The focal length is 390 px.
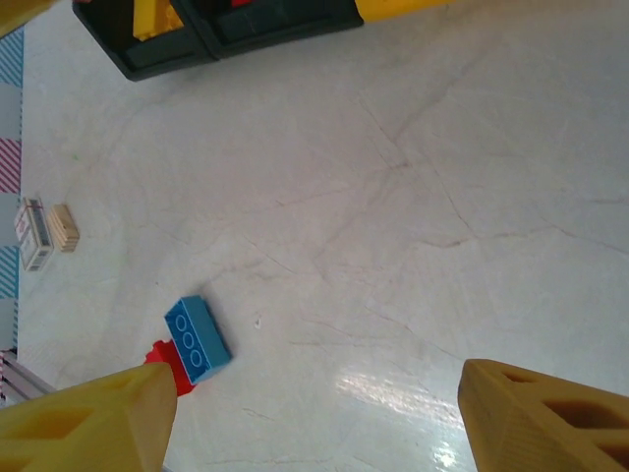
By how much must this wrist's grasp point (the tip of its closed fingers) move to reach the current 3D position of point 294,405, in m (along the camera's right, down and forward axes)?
(-0.013, 0.085, 0.182)

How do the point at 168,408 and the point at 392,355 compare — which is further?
the point at 392,355

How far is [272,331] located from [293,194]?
0.10m

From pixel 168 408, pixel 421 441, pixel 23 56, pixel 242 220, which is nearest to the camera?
pixel 168 408

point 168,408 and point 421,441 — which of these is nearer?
point 168,408

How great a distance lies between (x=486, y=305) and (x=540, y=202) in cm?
5.8

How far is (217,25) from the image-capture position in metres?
0.26

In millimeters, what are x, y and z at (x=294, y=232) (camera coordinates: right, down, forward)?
(-11, -3, 274)

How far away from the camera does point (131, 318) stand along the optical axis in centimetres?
40.4

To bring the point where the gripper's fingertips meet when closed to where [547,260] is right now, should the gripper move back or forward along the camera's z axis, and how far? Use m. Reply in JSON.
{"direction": "forward", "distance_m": 0.090}

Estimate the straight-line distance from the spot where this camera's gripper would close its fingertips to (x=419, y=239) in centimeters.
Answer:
14.5

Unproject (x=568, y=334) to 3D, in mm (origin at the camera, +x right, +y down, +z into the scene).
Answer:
(120, 45, 178)

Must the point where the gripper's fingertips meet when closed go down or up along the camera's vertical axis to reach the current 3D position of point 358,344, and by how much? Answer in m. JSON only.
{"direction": "down", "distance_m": 0.033}

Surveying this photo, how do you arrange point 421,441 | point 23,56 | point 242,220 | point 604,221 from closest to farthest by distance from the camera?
point 604,221, point 421,441, point 242,220, point 23,56

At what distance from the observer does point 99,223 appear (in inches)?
17.45

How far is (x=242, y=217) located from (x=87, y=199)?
26.6 centimetres

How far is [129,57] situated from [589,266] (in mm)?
370

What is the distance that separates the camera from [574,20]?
0.18 metres

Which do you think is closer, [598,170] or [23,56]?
[598,170]

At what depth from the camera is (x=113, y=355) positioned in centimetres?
42.7

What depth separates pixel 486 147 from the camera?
0.654 feet

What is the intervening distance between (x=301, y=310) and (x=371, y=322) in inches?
2.17

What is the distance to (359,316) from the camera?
9.60 inches

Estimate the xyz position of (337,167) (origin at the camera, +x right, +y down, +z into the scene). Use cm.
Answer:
(1.8, -4.6, 25.3)

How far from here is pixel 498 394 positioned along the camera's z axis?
0.247ft

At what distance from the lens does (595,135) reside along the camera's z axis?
17.2 cm

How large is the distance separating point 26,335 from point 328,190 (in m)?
0.58
